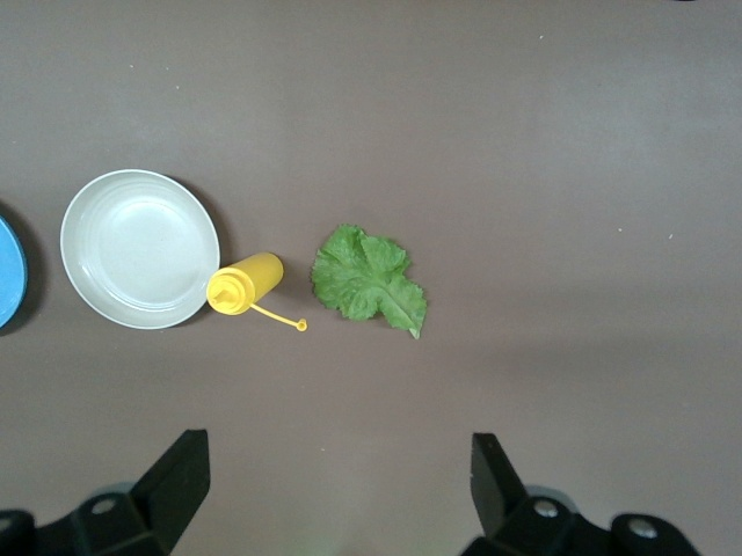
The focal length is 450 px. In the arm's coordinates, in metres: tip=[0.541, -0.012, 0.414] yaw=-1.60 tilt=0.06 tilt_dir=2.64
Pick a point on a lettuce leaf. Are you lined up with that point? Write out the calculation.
Lettuce leaf: pixel (370, 280)
Spot straight below the gripper: (370, 273)
Error right in the picture ≈ 0.000 m
Error up in the picture ≈ -0.009 m
Picture right, in the arm's axes = (cos(yaw), sin(yaw)) = (cos(-1.60), sin(-1.60)) = (-0.029, -1.000)
Picture up, in the arm's axes = (-sin(yaw), cos(yaw)) = (1.000, -0.029)
Move = error right * picture right + error up * picture up = 0.000 * (-0.029, -1.000) + (-0.009) * (1.000, -0.029) = (-0.009, 0.000) m
Target = tip + move = (0.541, -0.012) + (-0.009, 0.000) = (0.532, -0.012) m
Length of the move = sqrt((-0.009)^2 + 0.000^2) = 0.009 m
Lined up (within 0.02 m)? 0.009 < 0.02, so yes
